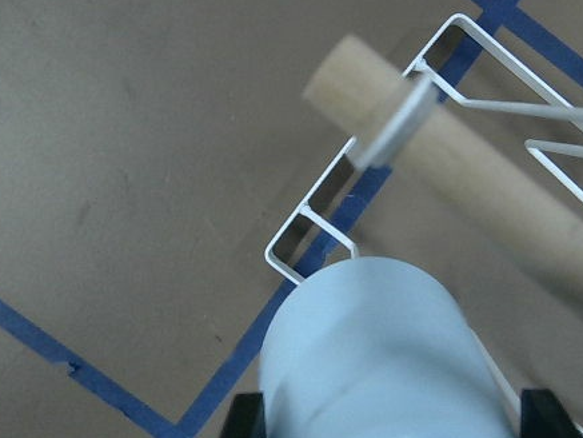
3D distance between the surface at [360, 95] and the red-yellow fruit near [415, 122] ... red-yellow fruit not found
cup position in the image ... [383, 399]
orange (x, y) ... not in this picture
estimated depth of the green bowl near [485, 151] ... no green bowl in view
